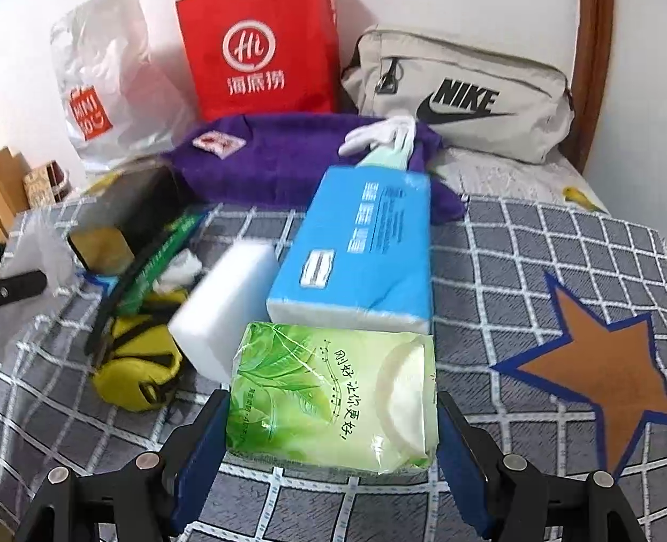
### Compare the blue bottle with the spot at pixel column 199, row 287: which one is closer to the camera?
not in frame

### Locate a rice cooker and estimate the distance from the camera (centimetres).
no rice cooker visible

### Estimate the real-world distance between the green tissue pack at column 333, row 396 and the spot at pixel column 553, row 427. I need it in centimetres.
14.4cm

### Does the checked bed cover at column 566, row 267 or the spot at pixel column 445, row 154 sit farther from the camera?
the spot at pixel column 445, row 154

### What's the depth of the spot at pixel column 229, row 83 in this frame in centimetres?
45.5cm

